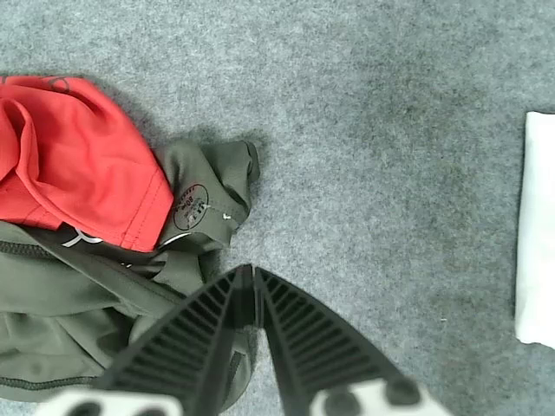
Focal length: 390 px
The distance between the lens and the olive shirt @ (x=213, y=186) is 23 cm.
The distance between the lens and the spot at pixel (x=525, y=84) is 25 cm.
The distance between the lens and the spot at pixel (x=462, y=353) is 26 cm.
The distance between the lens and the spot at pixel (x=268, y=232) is 26 cm.
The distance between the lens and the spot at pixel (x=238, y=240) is 26 cm.
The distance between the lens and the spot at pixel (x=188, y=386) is 8 cm.
